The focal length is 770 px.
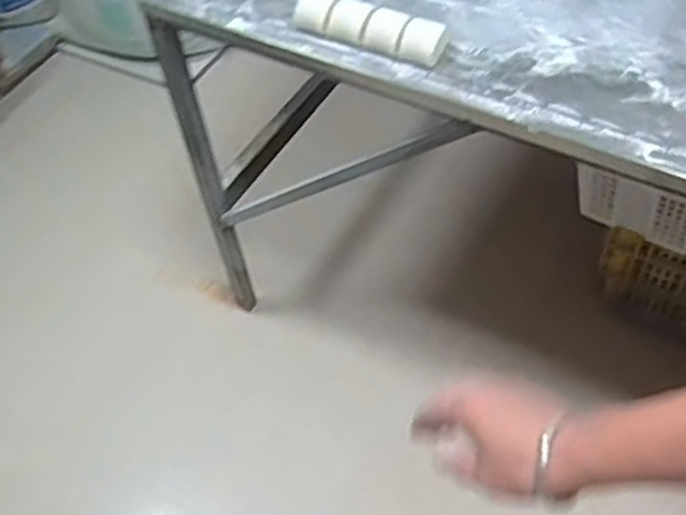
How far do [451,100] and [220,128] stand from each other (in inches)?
38.99

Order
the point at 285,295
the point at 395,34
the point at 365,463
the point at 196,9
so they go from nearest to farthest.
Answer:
the point at 395,34 → the point at 196,9 → the point at 365,463 → the point at 285,295

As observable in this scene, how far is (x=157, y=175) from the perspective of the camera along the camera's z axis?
7.717ft

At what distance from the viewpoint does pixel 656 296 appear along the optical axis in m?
1.398

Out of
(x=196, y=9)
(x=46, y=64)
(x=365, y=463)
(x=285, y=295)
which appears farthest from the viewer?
(x=46, y=64)

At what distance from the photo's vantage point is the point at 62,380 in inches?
88.53

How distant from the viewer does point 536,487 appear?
47.3cm

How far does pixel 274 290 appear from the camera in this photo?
159.4 centimetres

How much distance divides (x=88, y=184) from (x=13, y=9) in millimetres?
509

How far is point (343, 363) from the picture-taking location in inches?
58.97

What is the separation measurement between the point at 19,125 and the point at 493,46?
1.622m

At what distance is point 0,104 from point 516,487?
1992mm

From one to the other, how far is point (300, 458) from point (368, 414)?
0.149 m

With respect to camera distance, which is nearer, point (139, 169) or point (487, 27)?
point (487, 27)

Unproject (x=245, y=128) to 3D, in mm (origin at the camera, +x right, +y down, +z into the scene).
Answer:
(-224, -296, 1772)

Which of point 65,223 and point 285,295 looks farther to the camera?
point 65,223

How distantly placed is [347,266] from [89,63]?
3.512 feet

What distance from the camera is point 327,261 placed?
5.337ft

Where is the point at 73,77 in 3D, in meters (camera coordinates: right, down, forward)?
(-0.764, -0.508, 2.189)

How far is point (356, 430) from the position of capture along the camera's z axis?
138.4 cm

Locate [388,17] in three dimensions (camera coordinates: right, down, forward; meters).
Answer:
(0.054, -0.286, 0.913)

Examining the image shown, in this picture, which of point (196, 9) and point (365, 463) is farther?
point (365, 463)

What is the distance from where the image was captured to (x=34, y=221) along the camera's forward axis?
7.231 ft
